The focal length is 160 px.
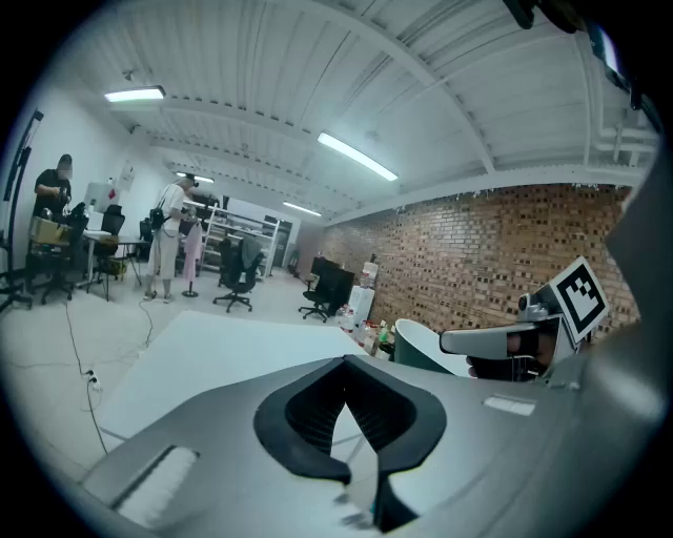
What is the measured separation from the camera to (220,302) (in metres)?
2.244

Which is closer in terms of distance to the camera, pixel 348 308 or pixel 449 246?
pixel 449 246

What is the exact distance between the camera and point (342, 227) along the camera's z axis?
4.415 metres

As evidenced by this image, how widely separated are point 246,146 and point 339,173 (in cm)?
186.6

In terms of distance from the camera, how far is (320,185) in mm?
3451

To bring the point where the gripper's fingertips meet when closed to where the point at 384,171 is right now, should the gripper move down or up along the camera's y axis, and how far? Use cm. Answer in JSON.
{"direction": "up", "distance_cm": 134.3}

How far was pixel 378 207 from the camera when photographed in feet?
10.315

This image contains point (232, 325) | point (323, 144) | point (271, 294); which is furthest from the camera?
point (271, 294)

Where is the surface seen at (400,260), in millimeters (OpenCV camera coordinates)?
(939, -189, 2380)

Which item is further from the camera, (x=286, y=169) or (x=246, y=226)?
(x=246, y=226)

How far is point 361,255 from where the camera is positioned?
3.333 m

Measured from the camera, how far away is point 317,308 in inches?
116.97

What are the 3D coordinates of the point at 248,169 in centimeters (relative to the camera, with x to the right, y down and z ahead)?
(-220.0, -248.1, 312.9)

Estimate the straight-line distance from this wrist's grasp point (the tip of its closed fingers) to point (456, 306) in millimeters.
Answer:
1916

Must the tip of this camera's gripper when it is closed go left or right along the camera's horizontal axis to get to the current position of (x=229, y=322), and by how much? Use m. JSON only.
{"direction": "left", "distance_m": 0.472}

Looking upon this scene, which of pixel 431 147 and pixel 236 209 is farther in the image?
pixel 236 209

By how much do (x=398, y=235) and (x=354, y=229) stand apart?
4.841ft

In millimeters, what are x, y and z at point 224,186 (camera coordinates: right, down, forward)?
(-3493, -2603, 3840)

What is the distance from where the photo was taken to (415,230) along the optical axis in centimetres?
220.4

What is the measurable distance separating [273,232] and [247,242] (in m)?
2.658

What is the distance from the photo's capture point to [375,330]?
1918 mm

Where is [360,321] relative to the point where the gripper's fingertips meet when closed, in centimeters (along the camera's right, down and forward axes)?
(32.7, 75.8, 243.9)

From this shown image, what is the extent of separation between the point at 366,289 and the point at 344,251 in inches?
67.01

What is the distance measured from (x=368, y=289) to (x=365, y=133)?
7.005 feet

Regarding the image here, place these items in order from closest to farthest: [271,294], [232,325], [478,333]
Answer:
[478,333]
[232,325]
[271,294]

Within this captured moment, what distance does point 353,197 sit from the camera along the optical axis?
361.8 centimetres

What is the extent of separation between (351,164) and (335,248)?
239.3 cm
